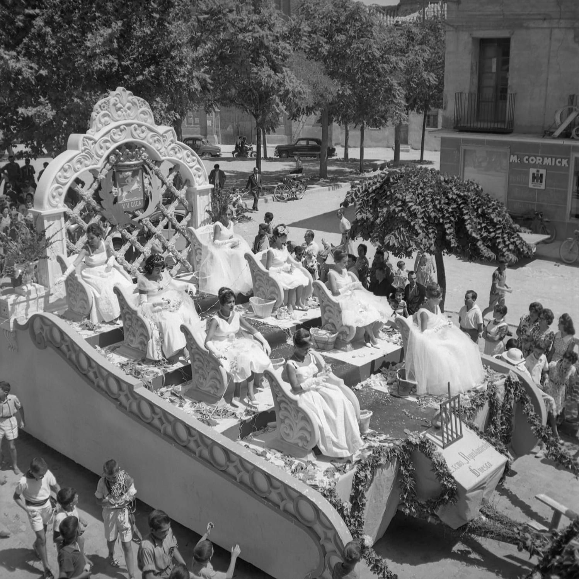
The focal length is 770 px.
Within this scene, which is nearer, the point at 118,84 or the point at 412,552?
the point at 412,552

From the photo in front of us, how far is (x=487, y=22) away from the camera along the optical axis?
78.3ft

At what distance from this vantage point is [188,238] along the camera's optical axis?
48.4 feet

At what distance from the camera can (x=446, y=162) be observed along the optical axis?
84.0 feet

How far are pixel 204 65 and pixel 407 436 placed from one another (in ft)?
68.8

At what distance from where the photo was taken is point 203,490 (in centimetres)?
914

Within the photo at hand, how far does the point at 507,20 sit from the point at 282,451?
18.8 metres

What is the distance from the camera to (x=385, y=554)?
9227 mm

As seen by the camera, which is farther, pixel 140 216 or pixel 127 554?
pixel 140 216

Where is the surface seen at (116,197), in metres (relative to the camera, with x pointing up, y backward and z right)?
(1.65, -13.86, -3.12)

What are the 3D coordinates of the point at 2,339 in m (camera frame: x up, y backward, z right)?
(-0.77, -11.86, -4.43)

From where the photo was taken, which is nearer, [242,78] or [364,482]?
[364,482]

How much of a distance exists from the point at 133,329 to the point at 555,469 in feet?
21.0

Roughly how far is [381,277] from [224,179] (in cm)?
1255

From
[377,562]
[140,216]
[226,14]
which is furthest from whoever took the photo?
[226,14]

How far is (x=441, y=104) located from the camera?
41.4m

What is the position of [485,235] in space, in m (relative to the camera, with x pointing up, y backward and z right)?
(1.00, -14.16, 3.62)

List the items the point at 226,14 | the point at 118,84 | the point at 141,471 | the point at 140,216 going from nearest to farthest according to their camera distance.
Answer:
the point at 141,471, the point at 140,216, the point at 118,84, the point at 226,14

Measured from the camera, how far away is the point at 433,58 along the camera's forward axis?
40688 millimetres

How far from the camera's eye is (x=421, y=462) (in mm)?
9219

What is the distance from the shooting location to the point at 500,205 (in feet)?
47.8

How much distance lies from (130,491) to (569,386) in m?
6.59

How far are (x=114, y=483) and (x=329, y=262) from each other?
41.8 ft
